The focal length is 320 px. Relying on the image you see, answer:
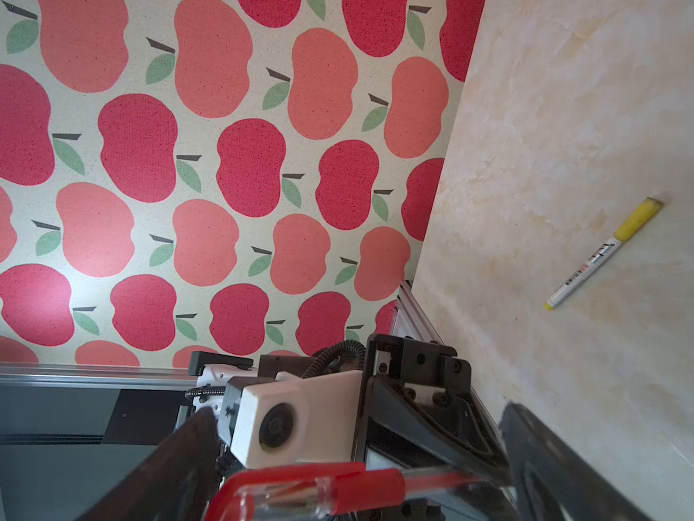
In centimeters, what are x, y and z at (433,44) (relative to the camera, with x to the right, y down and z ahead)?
(17.5, -41.0, 61.0)

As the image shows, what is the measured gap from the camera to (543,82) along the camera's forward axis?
1.279 feet

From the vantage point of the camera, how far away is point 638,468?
0.840 ft

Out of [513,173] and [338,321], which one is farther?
[338,321]

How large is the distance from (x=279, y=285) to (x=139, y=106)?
42.4 cm

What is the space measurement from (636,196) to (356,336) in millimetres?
657

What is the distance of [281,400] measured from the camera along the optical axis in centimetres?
16.4

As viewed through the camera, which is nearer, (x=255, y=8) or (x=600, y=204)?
(x=600, y=204)

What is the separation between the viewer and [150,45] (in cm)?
54.6

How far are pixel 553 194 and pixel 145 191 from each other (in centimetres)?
69.8

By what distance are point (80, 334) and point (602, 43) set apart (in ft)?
3.333

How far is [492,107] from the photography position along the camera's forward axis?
0.490 metres

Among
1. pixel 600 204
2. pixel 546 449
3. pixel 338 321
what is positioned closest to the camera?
pixel 546 449

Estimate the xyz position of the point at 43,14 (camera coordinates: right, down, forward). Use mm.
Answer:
(-492, -373, 511)

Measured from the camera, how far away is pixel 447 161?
62.1 centimetres

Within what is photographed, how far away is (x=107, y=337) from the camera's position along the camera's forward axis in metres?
0.737

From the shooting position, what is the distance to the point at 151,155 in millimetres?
609

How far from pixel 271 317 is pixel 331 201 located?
30.3 centimetres

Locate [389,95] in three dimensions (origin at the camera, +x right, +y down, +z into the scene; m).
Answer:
(0.089, -0.321, 0.633)

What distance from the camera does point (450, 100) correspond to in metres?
0.652

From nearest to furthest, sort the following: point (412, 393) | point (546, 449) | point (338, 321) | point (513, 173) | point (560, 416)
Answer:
point (546, 449)
point (412, 393)
point (560, 416)
point (513, 173)
point (338, 321)

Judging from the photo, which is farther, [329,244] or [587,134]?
[329,244]

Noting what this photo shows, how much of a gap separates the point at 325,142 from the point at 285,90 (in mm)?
118
